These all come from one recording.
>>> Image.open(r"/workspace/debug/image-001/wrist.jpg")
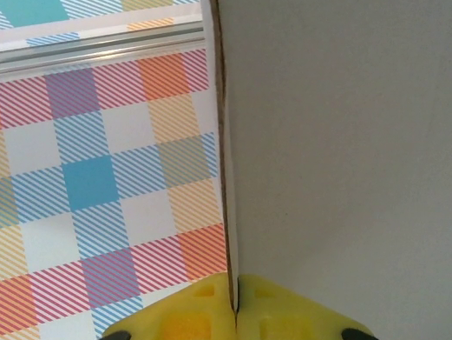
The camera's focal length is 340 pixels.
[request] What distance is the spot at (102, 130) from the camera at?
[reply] Approximately 642 mm
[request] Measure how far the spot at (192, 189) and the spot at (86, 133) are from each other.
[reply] Approximately 224 mm
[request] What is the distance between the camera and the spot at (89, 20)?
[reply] Approximately 580 mm
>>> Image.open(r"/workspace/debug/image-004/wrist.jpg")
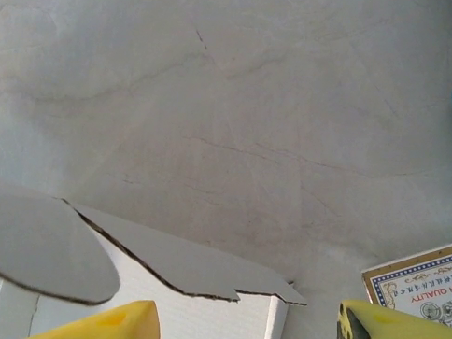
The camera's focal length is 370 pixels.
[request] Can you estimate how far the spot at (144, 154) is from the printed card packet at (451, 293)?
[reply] Approximately 206 mm
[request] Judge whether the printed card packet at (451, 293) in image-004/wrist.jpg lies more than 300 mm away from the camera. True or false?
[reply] False
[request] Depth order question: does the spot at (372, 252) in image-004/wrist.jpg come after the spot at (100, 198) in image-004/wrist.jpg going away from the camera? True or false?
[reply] False
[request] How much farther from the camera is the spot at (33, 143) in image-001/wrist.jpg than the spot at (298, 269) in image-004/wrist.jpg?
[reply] 419 mm
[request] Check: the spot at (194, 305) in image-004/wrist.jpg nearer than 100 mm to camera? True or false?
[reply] False
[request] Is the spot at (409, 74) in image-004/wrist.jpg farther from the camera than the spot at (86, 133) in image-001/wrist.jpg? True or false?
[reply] False
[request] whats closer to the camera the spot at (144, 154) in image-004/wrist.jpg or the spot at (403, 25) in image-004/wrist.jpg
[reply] The spot at (403, 25) in image-004/wrist.jpg
